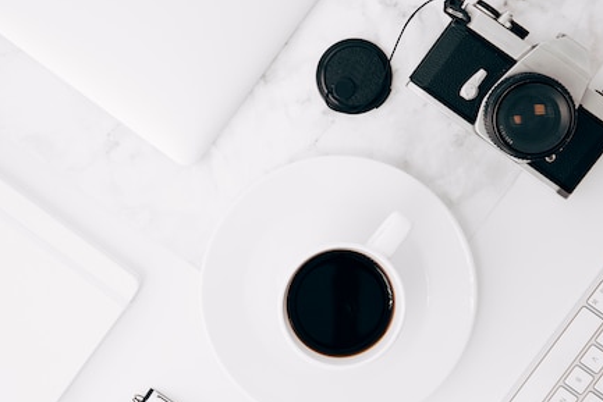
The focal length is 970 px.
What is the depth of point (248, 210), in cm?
70.9
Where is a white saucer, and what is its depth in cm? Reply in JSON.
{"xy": [322, 223], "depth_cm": 70.7}
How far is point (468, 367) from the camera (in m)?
0.719
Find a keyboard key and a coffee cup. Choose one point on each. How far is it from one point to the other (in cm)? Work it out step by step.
Keyboard key: at (554, 363), depth: about 67.9 cm
Coffee cup: at (347, 298), depth: about 69.7 cm
Gap across the image: about 14.9 cm
Depth gap = 69.7 - 67.9 = 1.8 cm
Straight-line distance = sqrt(gap across the image^2 + depth gap^2) = sqrt(14.9^2 + 1.8^2) = 15.0 cm
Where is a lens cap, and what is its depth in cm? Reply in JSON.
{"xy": [354, 77], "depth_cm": 72.0}
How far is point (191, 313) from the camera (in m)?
0.743
